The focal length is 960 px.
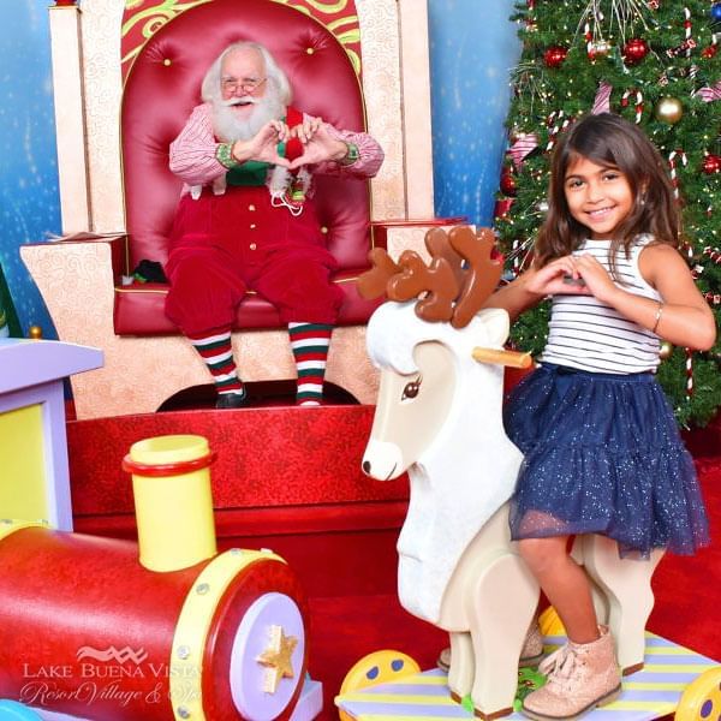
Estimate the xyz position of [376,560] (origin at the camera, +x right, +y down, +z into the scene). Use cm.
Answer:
(4, 44, 212)

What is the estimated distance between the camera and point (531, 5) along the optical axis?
3.15 metres

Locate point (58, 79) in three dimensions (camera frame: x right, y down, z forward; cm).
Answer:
(-94, -87, 297)

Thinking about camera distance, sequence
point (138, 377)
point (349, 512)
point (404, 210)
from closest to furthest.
point (349, 512), point (138, 377), point (404, 210)

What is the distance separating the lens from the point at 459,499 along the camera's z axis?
1397 millimetres

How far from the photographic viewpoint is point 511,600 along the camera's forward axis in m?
1.45

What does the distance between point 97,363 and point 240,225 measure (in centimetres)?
93

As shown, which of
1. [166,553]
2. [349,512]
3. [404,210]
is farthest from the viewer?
[404,210]

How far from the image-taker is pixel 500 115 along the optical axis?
3.69m

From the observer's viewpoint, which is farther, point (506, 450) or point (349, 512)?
point (349, 512)

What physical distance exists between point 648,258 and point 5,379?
105cm

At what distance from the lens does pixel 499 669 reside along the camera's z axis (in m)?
1.43

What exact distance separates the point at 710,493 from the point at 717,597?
29.5 inches

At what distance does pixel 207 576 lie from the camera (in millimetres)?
1342

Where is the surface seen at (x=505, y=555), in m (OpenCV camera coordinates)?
(0.22, 0.30, 1.45)

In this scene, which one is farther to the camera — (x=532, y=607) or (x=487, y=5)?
(x=487, y=5)

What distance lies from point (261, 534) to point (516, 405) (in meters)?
0.75

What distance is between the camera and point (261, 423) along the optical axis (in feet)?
6.78

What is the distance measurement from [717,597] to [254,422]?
1084mm

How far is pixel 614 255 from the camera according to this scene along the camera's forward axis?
151cm

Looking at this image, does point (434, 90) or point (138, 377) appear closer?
point (138, 377)

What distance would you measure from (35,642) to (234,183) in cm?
162

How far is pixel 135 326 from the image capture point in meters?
2.47
